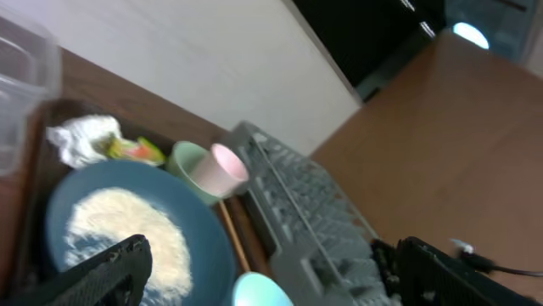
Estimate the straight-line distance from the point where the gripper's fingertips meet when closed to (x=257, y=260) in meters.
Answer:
0.41

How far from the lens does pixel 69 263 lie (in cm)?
24.3

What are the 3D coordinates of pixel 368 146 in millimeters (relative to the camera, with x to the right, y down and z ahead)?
(361, -28, 1053)

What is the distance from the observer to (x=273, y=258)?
0.49 meters

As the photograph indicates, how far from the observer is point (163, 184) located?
0.37 m

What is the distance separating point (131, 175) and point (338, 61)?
0.76 m

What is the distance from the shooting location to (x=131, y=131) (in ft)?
1.49

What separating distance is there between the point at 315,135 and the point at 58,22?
2.763ft

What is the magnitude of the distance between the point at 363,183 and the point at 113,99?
2.770ft

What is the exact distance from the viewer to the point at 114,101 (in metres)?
0.49

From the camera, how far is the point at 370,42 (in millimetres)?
928

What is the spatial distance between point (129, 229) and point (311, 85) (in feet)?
2.33

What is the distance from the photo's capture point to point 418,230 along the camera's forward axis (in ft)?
2.90

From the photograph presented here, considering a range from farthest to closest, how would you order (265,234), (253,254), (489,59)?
(489,59) → (265,234) → (253,254)

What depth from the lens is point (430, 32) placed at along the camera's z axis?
104.1cm

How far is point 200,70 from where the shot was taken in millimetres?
655

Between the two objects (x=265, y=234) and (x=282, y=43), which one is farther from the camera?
(x=282, y=43)

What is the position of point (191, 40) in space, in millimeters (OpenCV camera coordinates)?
(-180, -246, 596)

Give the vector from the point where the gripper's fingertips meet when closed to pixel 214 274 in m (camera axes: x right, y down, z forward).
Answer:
(-0.072, 0.112, 0.237)

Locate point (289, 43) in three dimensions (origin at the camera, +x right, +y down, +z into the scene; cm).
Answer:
(4.1, -29.3, 73.4)

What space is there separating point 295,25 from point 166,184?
53.7cm

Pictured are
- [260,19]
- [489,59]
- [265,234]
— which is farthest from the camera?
[489,59]

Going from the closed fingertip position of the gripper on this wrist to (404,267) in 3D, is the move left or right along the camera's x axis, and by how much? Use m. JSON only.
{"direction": "right", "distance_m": 0.043}

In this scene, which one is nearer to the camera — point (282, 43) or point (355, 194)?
point (282, 43)

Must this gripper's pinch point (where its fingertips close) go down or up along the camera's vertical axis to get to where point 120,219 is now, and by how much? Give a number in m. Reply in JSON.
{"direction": "down", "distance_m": 0.043}

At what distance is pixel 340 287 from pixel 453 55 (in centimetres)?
94.6

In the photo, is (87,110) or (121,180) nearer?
(121,180)
